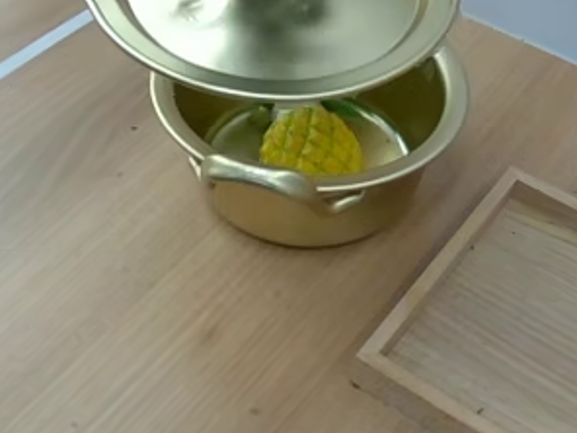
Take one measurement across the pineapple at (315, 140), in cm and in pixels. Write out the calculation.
Actual size: about 5.0 cm
Endpoints: (262, 140), (357, 140)
Apparent size = 357 - 262 = 95 px
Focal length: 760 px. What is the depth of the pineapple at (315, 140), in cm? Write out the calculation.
Depth = focal length * actual size / apparent size = 760 * 5.0 / 95 = 40.0 cm
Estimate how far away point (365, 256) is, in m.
0.418
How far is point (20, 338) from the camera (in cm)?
37.2
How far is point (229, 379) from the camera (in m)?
0.367
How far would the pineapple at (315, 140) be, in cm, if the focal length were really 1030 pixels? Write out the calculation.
Depth = focal length * actual size / apparent size = 1030 * 5.0 / 95 = 54.2 cm
